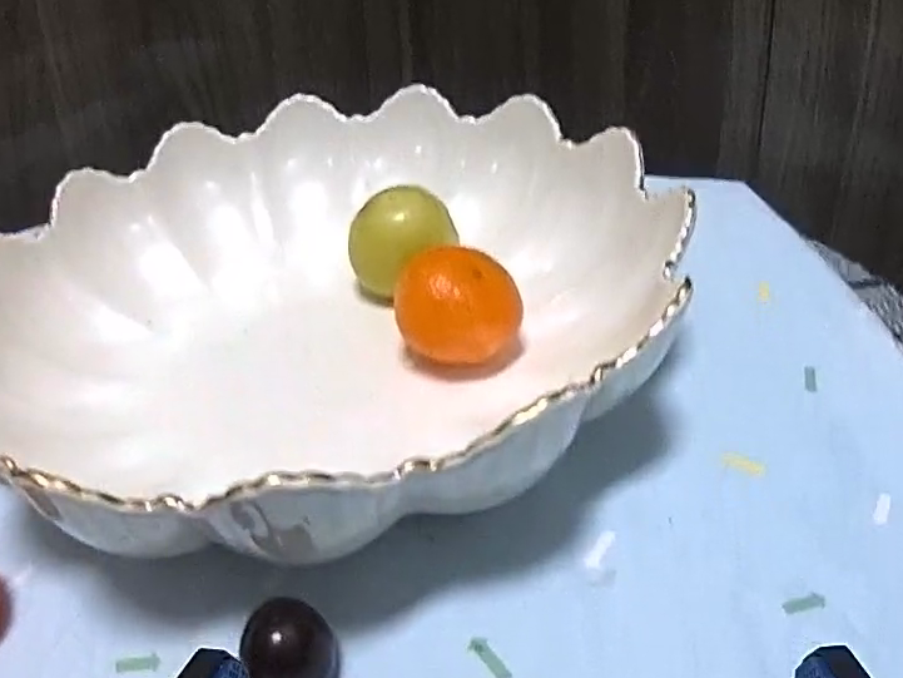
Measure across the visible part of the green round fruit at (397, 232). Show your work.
Physical size: about 4.6 cm
Endpoints: (353, 269), (439, 200)
Size in the image = sqrt((439 - 353)^2 + (269 - 200)^2) = 110 px
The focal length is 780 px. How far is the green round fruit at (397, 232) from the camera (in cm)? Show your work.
Depth = focal length * physical size / size in the image = 780 * 4.6 / 110 = 32.6 cm
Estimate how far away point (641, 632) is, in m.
0.207
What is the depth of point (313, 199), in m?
0.364
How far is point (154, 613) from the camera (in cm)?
21.3
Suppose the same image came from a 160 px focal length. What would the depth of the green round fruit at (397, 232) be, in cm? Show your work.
Depth = focal length * physical size / size in the image = 160 * 4.6 / 110 = 6.7 cm
